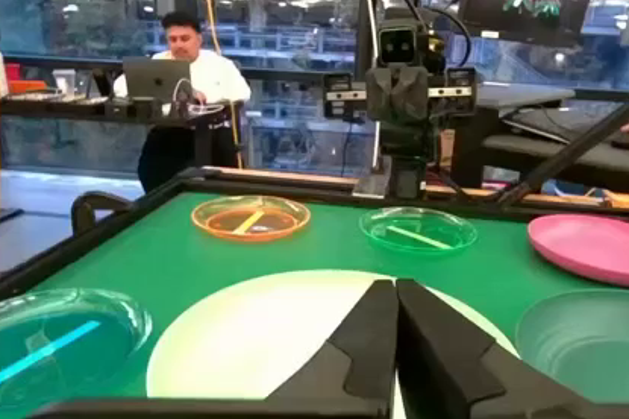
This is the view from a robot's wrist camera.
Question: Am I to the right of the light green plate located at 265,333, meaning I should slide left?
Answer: yes

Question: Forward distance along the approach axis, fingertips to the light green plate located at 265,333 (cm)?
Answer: 24.0

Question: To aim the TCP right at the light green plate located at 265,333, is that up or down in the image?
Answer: down

